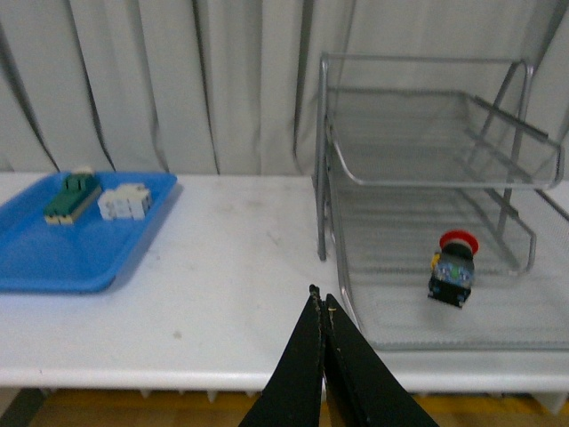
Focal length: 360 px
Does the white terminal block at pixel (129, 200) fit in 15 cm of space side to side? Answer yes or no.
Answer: Yes.
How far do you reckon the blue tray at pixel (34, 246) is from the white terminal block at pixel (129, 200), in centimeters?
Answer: They're about 15.3 cm apart.
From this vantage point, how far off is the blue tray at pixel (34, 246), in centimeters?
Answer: The depth is 53.7 cm.
